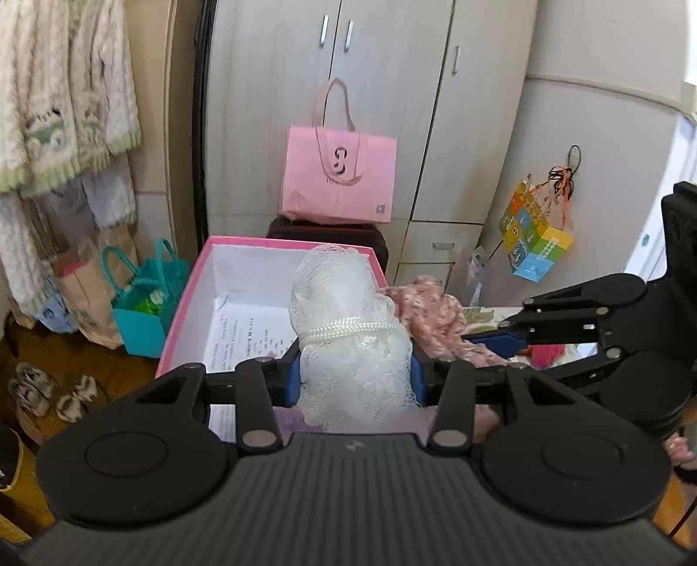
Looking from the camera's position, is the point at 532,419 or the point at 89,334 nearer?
the point at 532,419

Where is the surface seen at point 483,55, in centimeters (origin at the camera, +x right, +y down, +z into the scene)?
(43.5, -70.8, 84.1)

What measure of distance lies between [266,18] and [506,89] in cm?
81.9

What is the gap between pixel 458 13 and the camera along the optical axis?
2.446 ft

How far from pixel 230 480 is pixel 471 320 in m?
0.492

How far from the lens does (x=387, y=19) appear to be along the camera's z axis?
0.736 m

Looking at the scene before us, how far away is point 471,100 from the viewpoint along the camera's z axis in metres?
0.931

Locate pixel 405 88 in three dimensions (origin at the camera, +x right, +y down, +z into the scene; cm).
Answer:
(16.3, -55.0, 87.2)

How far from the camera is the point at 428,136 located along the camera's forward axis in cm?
98.0

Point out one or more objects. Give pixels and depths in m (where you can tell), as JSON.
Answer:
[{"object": "teal bag", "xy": [144, 301], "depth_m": 0.866}, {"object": "open pink box", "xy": [183, 305], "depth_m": 0.272}, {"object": "white mesh bath pouf", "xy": [344, 314]}, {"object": "grey wardrobe", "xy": [392, 87], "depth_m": 0.865}, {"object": "pink shopping bag", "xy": [340, 179], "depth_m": 0.876}]

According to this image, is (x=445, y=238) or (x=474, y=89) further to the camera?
(x=445, y=238)

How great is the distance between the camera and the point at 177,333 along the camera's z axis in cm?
24.7

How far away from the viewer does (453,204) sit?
1152 millimetres

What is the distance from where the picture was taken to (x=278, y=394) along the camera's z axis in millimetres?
101

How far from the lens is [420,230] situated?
1.185 m

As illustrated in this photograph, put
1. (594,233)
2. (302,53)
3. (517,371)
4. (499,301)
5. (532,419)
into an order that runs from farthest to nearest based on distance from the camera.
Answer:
(499,301) > (302,53) > (594,233) > (517,371) > (532,419)

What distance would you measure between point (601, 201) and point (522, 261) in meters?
0.298

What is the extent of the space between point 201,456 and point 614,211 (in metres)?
0.934
